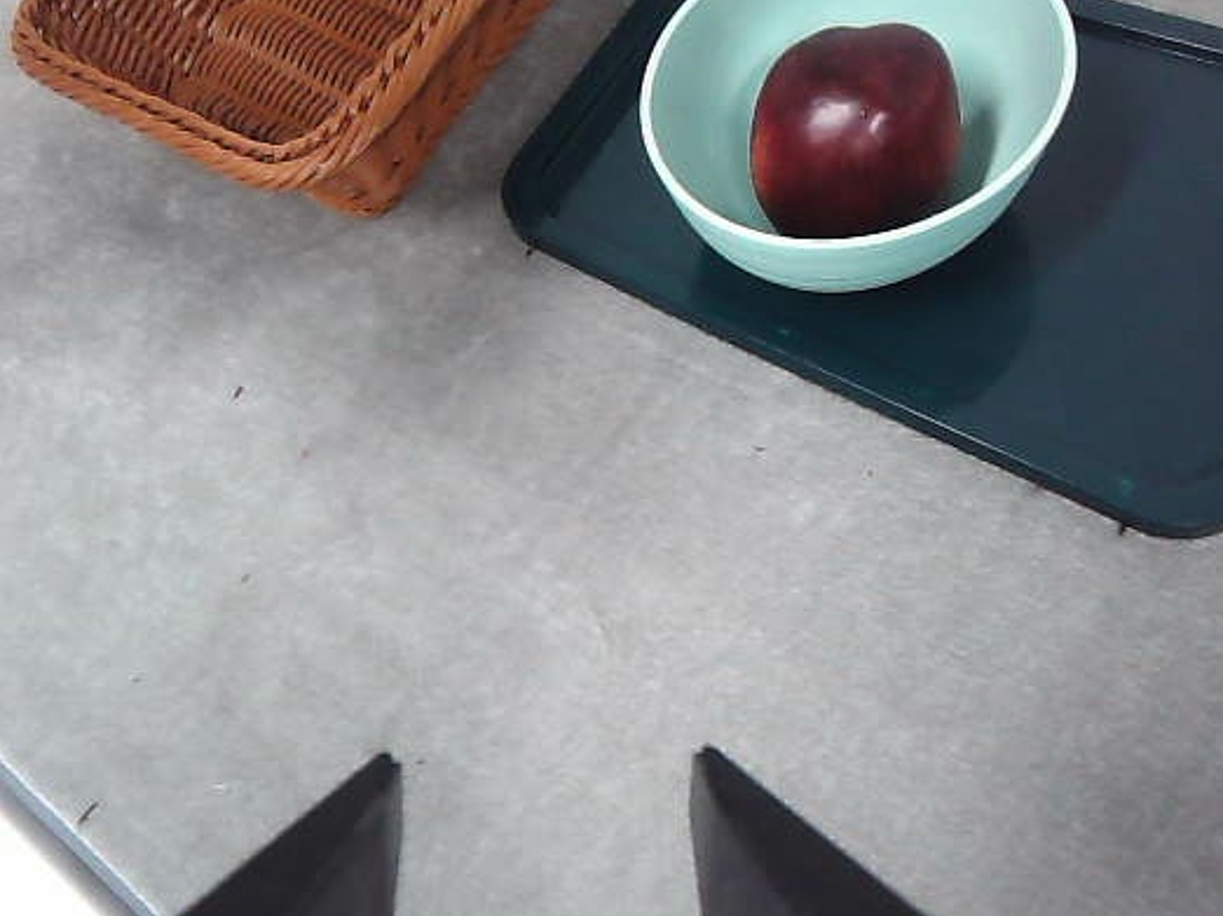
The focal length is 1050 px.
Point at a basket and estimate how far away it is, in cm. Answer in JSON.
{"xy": [277, 71], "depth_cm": 44.7}
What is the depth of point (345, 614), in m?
0.350
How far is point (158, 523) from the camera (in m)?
0.387
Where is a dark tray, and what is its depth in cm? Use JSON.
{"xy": [1085, 352], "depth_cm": 31.1}
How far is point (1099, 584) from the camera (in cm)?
29.0
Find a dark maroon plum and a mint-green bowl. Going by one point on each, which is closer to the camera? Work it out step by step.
Dark maroon plum: pixel (851, 127), depth ~ 29.6 cm
Mint-green bowl: pixel (711, 80), depth ~ 34.1 cm
Compare the depths: 29.6 < 34.1
Answer: dark maroon plum
